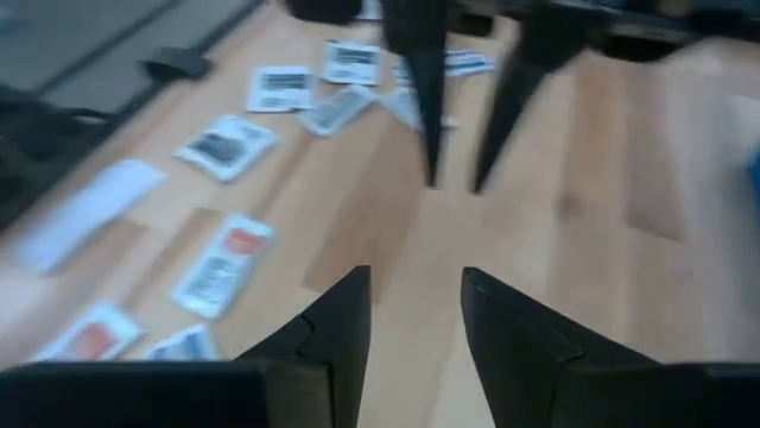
<question>How far does the TCP still need to travel forward to reach the level of the small packet near [235, 142]?</question>
<answer>Approx. 0.19m.</answer>
<question>how far to strafe and how far to raise or lower to aim at the small packet near [235, 142]</question>
<answer>0.12m left and 0.01m up, roughly.</answer>
